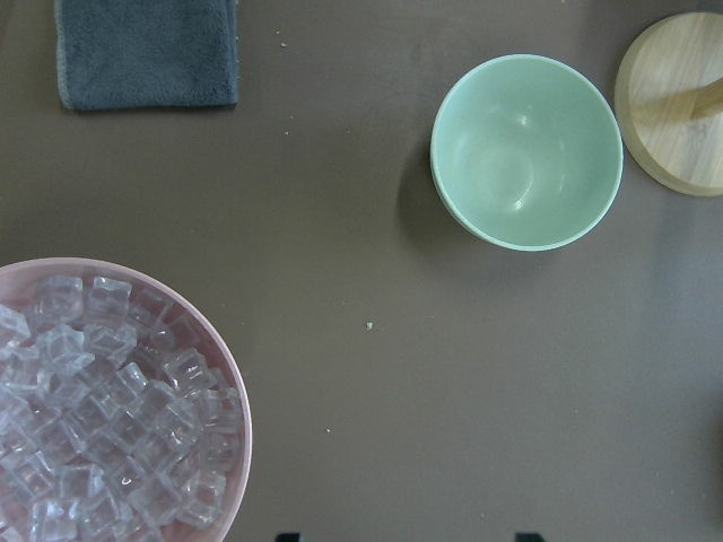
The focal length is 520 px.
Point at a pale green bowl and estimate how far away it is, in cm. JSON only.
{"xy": [525, 155], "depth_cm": 39.8}
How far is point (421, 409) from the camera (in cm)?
39.2
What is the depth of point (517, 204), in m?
0.397
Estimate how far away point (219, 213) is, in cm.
38.4
